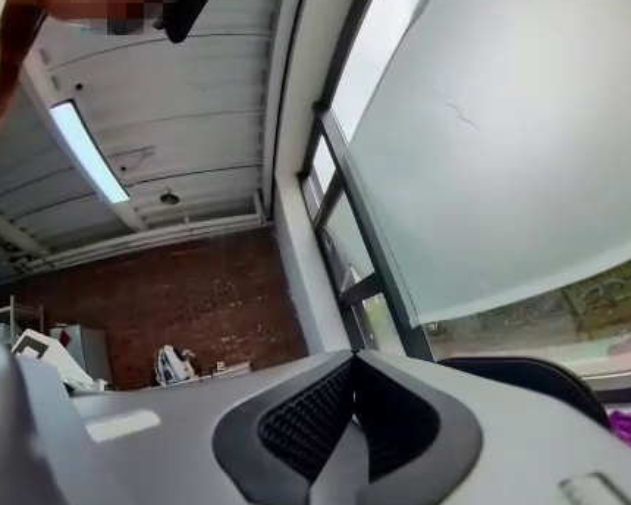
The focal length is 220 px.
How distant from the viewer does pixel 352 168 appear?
140.5 cm

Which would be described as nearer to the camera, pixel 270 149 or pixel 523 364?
pixel 523 364

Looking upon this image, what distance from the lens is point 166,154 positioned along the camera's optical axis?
6.388 ft

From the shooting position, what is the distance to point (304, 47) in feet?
3.699

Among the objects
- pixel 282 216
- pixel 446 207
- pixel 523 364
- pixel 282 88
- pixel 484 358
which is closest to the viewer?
pixel 523 364

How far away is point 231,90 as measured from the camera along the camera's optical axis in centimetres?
155.6

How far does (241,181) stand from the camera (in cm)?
268.3

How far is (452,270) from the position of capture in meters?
0.834

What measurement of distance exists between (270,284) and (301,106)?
2211 mm

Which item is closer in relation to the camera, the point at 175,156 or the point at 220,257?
the point at 175,156

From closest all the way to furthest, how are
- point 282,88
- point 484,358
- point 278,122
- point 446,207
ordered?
point 484,358, point 446,207, point 282,88, point 278,122

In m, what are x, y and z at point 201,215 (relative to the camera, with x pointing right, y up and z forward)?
(-1.630, 0.513, 3.055)

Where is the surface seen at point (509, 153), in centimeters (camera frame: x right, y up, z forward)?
(59.0, 31.1, 48.2)

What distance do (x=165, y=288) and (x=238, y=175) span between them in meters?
1.716

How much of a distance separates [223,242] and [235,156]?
1265 millimetres

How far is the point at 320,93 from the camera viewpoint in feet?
4.938

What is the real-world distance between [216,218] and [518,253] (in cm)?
333.4

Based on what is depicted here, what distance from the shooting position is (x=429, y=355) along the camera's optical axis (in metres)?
1.053

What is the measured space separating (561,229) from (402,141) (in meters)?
0.776

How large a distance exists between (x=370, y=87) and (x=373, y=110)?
0.519 ft

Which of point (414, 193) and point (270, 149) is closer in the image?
point (414, 193)

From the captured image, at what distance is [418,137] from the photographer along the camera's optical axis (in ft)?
2.717

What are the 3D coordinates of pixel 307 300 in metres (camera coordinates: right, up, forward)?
(-0.081, -0.445, 2.067)
